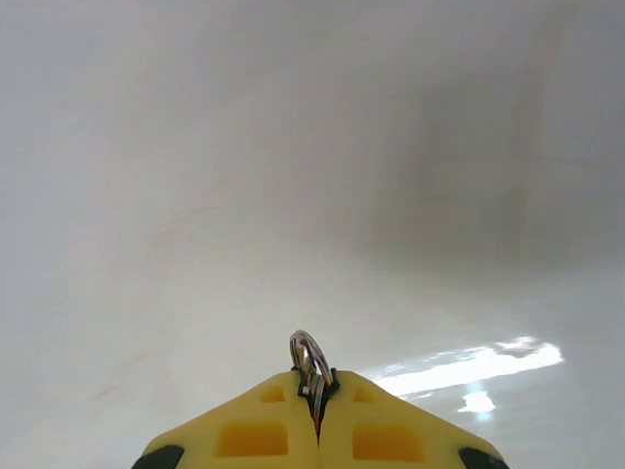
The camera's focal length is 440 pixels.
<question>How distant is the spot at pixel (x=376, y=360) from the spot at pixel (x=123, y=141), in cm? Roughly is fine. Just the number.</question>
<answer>11</answer>
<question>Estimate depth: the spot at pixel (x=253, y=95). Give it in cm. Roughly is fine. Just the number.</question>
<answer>12</answer>
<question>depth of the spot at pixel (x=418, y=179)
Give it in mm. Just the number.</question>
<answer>114</answer>
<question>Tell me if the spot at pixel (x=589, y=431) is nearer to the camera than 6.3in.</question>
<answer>Yes</answer>
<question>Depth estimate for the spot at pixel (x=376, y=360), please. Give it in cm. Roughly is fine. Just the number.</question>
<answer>13</answer>
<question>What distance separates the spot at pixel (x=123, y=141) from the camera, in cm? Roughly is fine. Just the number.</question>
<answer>14</answer>
